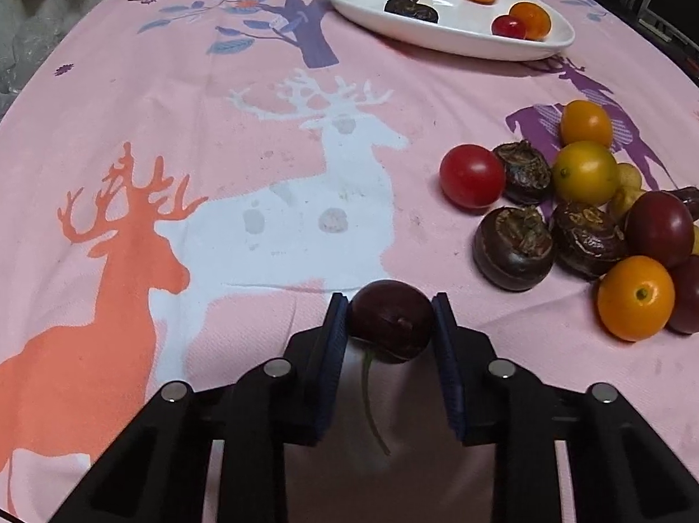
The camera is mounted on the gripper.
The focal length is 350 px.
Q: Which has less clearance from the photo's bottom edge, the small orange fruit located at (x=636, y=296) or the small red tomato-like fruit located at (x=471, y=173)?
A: the small orange fruit
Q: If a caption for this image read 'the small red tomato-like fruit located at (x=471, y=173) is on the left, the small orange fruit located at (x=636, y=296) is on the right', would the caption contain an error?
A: no
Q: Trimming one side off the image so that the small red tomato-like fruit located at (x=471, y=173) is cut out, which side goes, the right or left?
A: right
